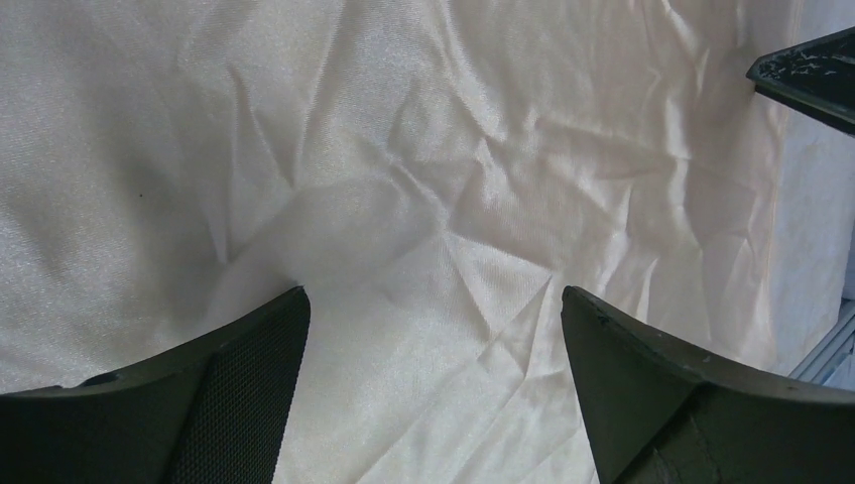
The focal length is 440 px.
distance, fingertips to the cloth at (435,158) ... 5.7 cm
